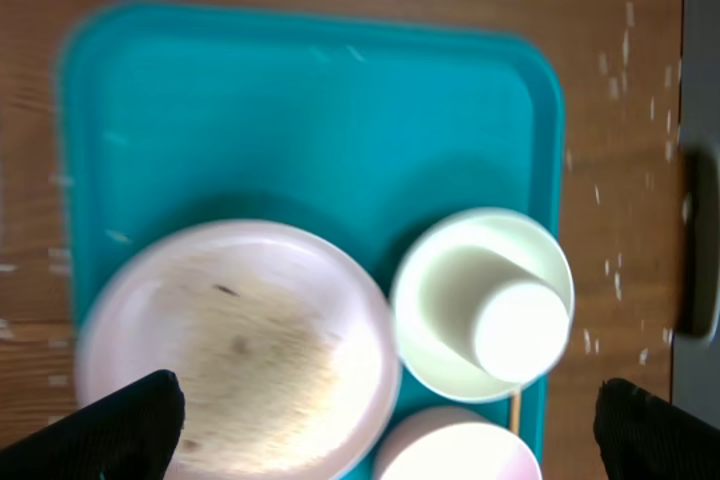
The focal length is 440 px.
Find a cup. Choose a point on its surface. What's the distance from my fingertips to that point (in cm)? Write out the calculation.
Where the fingertips would meet: at (386, 394), depth ≈ 9.5 cm
Cup: at (498, 315), depth ≈ 22.4 cm
Ahead = object depth - fingertip depth = 22.4 - 9.5 = 12.9 cm
Right of the fingertips ≈ 5.6 cm
Down from the fingertips ≈ 0.5 cm
Straight-line distance = √(ahead² + right² + down²) = √(12.9² + 5.6² + 0.5²) = 14.1 cm
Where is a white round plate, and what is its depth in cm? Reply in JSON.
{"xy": [494, 228], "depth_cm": 26.3}
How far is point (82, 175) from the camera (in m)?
0.246
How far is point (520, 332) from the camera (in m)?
0.229
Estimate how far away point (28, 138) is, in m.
0.245
